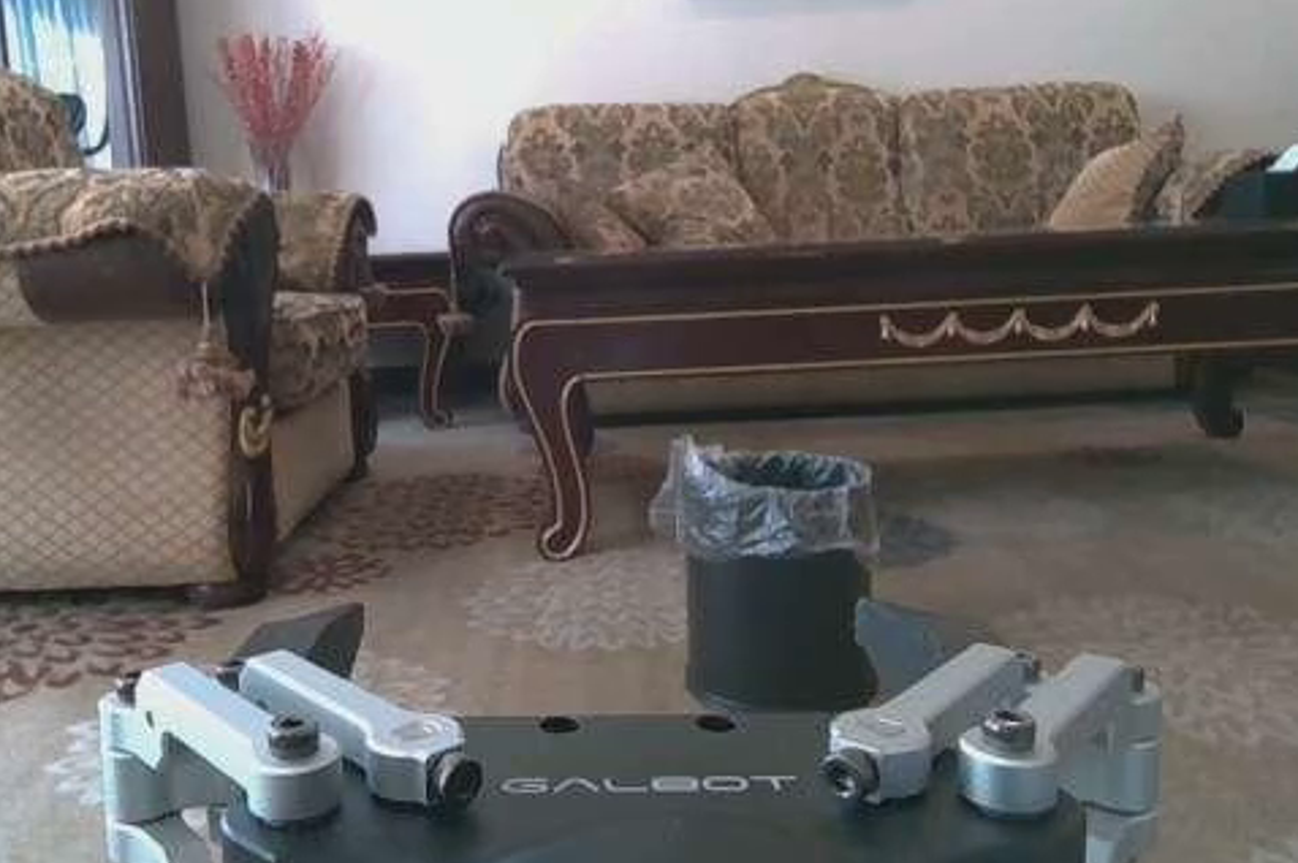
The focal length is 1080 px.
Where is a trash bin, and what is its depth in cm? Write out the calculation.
Pixel: (775, 527)
Edge pixels: (688, 573), (870, 573)
Apparent size = 870 − 688 = 182 px
Actual size ≈ 20.5 cm
Depth = focal length × actual size / apparent size = 1080 × 20.5 / 182 = 121.6 cm
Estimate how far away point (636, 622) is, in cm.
153.1
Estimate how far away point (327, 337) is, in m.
1.949
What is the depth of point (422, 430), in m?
3.093
